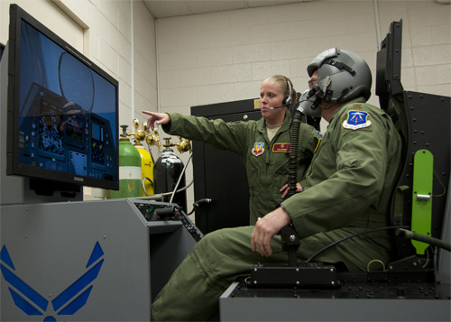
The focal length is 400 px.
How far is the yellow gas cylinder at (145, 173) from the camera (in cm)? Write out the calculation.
Edges: (141, 143), (150, 195)
True size ≈ 34.0 cm
Size in the image = √((150 − 141)² + (195 − 143)²) = 53 px
Distance = focal length × true size / size in the image = 400 × 34.0 / 53 = 256.6 cm
